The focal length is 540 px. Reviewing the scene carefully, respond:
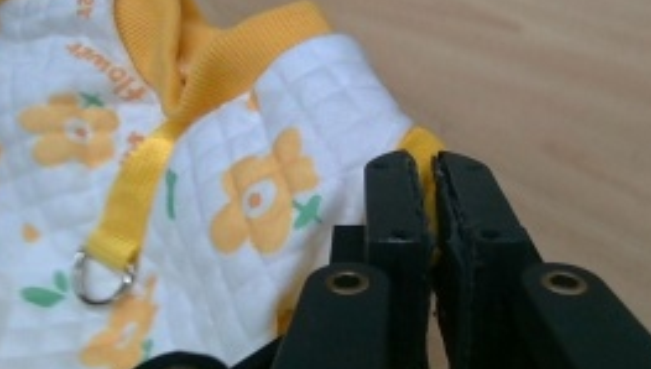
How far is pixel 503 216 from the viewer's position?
80 millimetres

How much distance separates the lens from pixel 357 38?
0.230m

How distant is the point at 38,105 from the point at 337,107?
0.403ft

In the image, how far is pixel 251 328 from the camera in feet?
0.338

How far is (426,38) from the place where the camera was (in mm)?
223

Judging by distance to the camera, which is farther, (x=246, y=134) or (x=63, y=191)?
(x=63, y=191)

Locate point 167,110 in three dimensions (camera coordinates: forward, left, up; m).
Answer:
(0.185, 0.052, 0.025)

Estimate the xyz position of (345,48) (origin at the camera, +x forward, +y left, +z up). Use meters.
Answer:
(0.125, -0.005, 0.032)

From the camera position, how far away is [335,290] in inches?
2.72

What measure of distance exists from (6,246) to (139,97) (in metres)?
0.062

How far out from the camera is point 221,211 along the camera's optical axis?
0.122 meters

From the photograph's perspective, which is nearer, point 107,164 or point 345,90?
point 345,90

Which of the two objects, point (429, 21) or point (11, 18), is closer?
point (11, 18)

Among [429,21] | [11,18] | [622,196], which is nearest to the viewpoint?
[622,196]

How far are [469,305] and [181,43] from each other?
0.497 ft

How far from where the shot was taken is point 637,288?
145 mm

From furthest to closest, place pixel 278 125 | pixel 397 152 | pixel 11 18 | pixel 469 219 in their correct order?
pixel 11 18 > pixel 278 125 > pixel 397 152 > pixel 469 219

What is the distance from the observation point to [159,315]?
0.486 ft

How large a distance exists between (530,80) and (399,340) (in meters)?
0.153

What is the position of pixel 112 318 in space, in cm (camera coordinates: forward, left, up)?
(15.9, 5.9, -3.8)

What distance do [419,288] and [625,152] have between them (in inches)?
5.19

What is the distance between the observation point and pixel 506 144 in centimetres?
18.2
